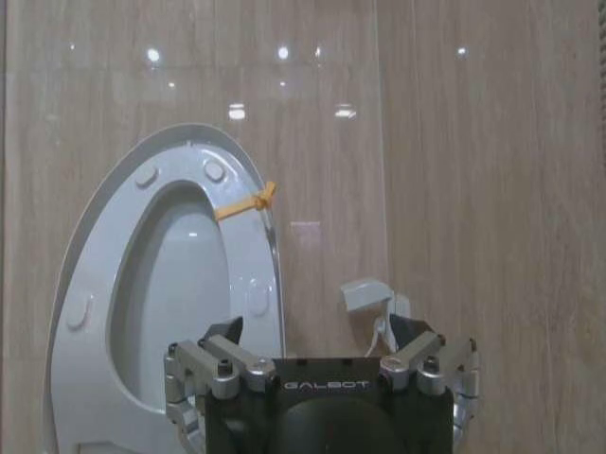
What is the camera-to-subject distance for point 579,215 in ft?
0.934

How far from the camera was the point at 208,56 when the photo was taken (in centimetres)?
88.7

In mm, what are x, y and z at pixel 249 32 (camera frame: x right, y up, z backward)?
(-165, 439, -899)

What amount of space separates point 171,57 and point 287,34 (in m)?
0.337

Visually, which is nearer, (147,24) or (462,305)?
(462,305)

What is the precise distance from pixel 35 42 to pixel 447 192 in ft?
3.635

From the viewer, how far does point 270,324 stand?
1.659 feet

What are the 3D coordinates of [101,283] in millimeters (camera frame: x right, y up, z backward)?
(-350, -66, -524)

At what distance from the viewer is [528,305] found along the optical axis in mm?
351

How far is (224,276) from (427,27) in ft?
1.747

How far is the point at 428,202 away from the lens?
611 millimetres

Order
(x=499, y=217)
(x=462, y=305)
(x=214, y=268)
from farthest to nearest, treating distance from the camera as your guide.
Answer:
(x=214, y=268)
(x=462, y=305)
(x=499, y=217)

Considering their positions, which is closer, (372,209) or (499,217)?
(499,217)

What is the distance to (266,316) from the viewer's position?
51.2cm

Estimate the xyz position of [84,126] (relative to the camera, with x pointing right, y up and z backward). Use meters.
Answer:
(-0.622, 0.223, -0.859)

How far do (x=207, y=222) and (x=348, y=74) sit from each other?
547mm

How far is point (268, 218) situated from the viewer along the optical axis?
57.8 centimetres

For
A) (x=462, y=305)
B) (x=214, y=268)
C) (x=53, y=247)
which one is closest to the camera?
(x=462, y=305)

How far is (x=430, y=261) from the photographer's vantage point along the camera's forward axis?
610 millimetres

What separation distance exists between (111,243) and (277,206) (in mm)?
427

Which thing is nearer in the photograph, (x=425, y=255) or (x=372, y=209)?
(x=425, y=255)

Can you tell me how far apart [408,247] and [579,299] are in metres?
0.435

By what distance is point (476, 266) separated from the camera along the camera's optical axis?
45.2 centimetres
